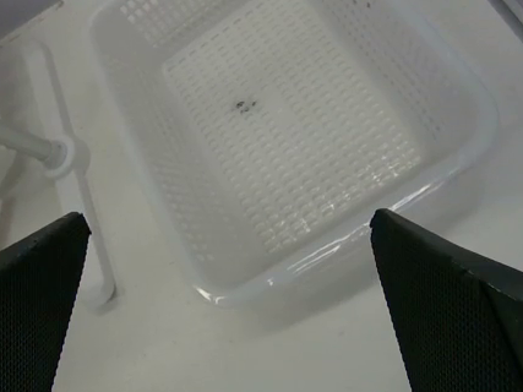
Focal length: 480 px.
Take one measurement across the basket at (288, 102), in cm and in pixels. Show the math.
Actual span ≈ 26.1 cm
Opposite edges: (142, 182), (407, 5)
Apparent span = √((407 - 142)² + (182 - 5)²) = 319 px
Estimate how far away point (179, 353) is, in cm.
46.2
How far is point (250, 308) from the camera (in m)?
0.451
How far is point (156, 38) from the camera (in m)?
0.547
